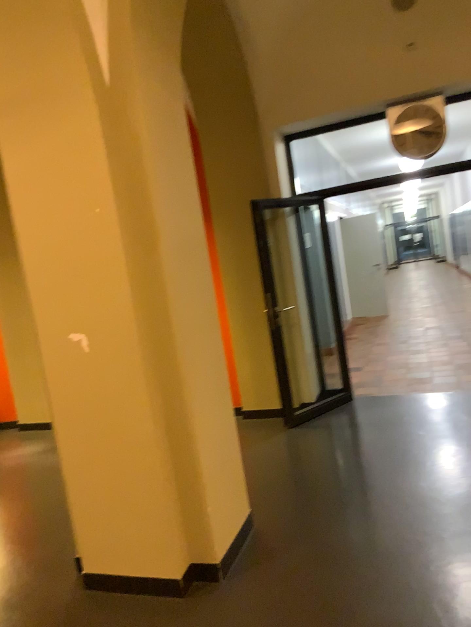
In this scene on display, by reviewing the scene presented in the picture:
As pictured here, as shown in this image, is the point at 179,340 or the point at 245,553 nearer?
the point at 179,340

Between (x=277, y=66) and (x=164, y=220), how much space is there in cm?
286

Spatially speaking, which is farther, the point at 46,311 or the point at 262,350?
the point at 262,350

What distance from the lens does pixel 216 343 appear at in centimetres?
281

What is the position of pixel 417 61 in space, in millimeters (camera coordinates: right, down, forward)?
(1503, -2023, 4305)

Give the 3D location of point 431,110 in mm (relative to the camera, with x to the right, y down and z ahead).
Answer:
(1648, -1642, 4367)

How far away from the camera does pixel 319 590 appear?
2.30m

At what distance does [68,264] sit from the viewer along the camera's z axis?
2410mm

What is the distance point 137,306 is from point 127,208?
0.45 meters

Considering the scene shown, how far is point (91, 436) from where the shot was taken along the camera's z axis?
2.50 meters

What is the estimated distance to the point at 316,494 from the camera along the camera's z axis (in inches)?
127

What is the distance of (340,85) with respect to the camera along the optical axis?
14.8 feet

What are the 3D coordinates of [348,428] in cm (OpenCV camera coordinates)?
(94, 101, 432)

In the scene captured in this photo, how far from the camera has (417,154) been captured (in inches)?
179

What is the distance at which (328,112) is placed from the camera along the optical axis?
458cm

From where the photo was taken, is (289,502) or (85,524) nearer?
(85,524)

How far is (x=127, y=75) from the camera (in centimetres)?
234

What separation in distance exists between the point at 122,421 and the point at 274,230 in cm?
269

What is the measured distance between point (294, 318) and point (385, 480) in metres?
1.84

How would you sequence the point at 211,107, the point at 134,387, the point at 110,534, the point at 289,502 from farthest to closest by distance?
the point at 211,107
the point at 289,502
the point at 110,534
the point at 134,387

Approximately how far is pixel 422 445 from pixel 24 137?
10.5ft

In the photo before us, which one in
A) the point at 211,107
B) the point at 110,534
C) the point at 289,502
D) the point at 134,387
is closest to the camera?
the point at 134,387

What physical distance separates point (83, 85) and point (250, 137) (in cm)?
268
